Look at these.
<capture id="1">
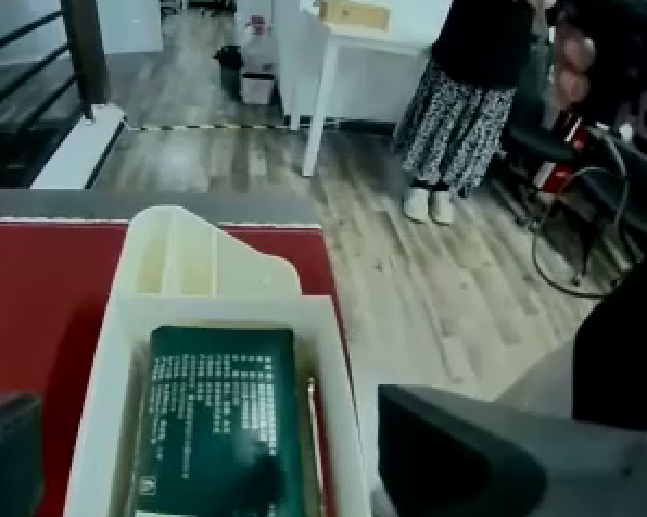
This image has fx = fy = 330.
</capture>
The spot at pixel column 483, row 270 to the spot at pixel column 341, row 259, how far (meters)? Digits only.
0.71

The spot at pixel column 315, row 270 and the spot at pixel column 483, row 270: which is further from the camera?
spot at pixel column 483, row 270

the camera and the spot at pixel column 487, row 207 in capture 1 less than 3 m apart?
yes

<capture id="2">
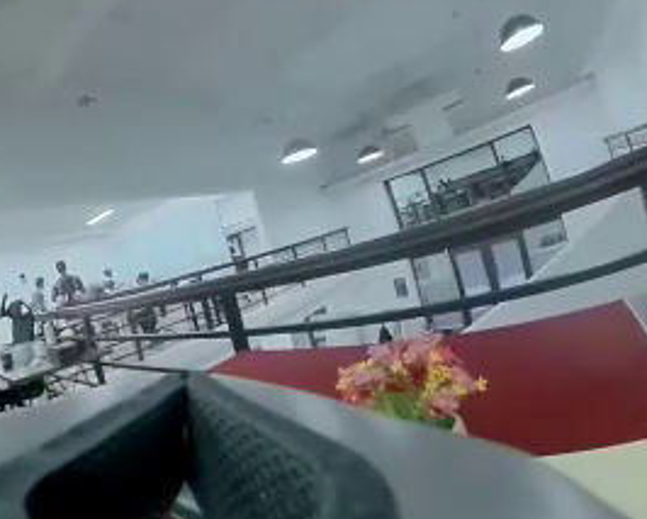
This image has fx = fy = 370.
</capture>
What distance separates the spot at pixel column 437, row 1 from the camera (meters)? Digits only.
4.50

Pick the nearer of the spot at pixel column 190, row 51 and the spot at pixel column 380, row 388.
spot at pixel column 380, row 388

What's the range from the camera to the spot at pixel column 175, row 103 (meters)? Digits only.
4.67

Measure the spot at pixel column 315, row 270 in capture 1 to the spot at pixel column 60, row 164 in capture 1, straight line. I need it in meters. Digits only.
1.85

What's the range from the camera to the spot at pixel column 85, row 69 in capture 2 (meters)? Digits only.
3.30

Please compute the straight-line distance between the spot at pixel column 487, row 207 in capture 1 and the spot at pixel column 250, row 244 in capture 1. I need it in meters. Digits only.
1.98

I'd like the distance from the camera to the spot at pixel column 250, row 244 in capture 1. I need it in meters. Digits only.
0.33

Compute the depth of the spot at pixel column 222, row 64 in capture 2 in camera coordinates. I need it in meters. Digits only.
4.35

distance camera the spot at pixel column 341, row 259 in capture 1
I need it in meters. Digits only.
1.44

